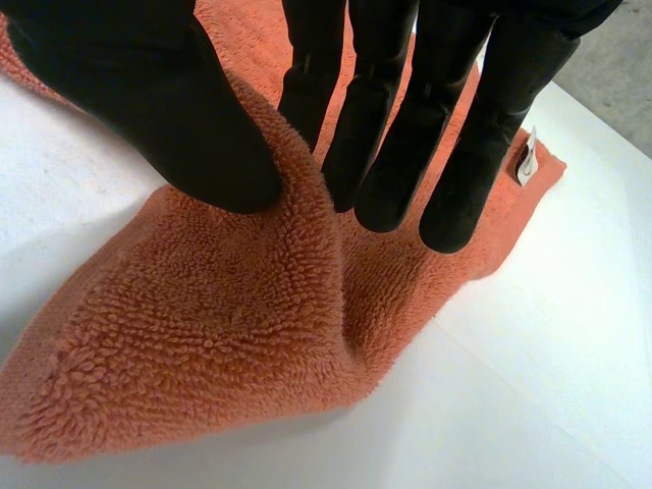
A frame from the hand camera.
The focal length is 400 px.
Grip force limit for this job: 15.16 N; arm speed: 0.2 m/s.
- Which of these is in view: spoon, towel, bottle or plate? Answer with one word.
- Towel
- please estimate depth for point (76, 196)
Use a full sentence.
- Point (76, 196) lies at roughly 0.14 m from the camera.
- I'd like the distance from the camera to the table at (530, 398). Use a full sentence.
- The estimated depth of the table at (530, 398) from the camera is 0.17 m.
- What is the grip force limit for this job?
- 15.16 N
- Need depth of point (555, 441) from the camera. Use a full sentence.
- The distance between the lens and point (555, 441) is 0.17 m.
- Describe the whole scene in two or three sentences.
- A black robotic hand reaches down from the top of the view and touches an orange towel. The towel lies bunched up on a white surface, with a small white label at its far edge. A patch of grey shows in the upper right corner.
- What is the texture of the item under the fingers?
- It is fuzzy, with many small raised loops.
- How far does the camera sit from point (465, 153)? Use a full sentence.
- Point (465, 153) sits 0.12 m from the camera.
